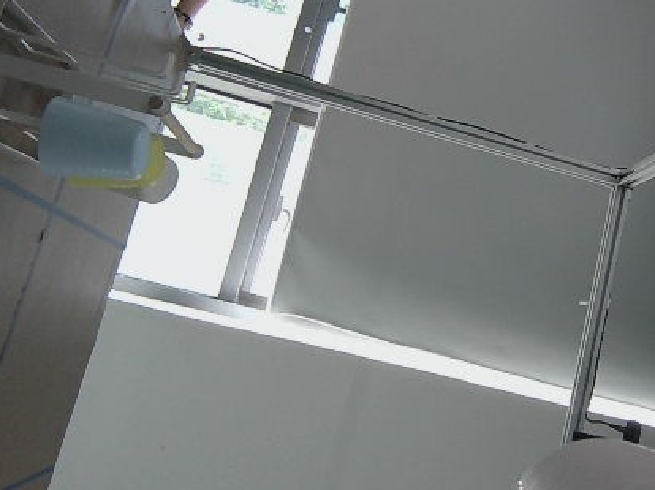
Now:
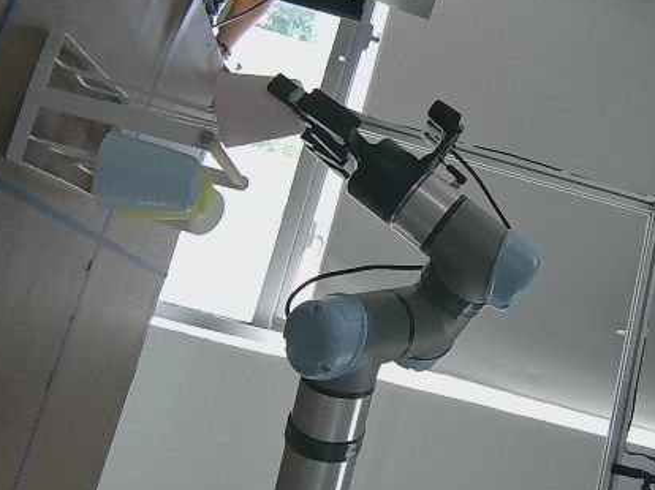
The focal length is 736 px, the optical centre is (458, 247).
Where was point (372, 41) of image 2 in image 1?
[339, 13]
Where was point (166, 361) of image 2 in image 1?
[131, 335]
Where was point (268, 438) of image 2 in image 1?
[232, 413]
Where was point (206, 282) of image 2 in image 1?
[170, 256]
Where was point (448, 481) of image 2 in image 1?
[415, 452]
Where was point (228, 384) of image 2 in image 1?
[193, 359]
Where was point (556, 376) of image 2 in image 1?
[522, 349]
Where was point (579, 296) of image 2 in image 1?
[546, 269]
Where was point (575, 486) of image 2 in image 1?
[540, 455]
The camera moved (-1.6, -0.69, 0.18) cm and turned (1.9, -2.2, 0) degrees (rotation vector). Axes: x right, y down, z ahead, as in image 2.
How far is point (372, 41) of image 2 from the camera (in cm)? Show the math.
In image 1: (339, 13)
Lens distortion: small
Without the rotation = (339, 13) rotated by (-1.9, 2.2, 0) degrees = (369, 41)
Disparity in x = 369 - 372 = -3 px, too small to triangulate
Estimated depth ~ 294.8 cm
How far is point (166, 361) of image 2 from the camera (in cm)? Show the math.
In image 1: (131, 335)
Lens distortion: small
Without the rotation = (131, 335) rotated by (-1.9, 2.2, 0) degrees = (163, 358)
Disparity in x = 163 - 166 = -3 px, too small to triangulate
Estimated depth ~ 246.5 cm
